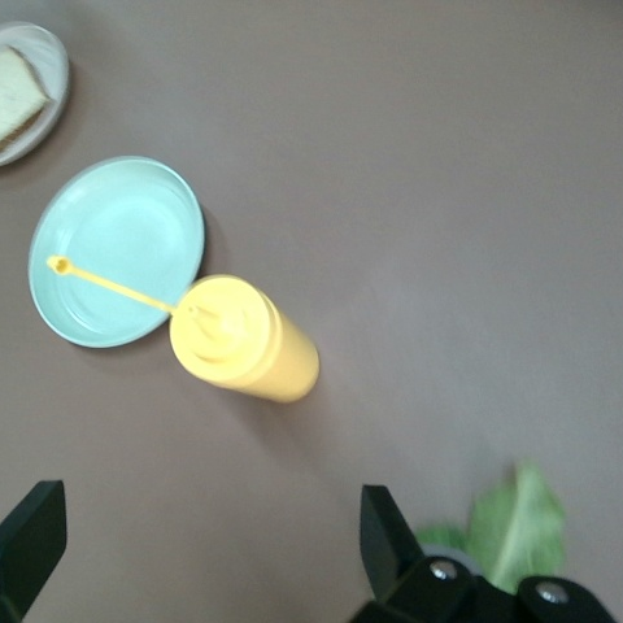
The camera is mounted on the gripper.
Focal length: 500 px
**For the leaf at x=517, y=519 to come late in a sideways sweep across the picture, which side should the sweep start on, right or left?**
left

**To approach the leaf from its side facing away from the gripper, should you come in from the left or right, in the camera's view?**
right

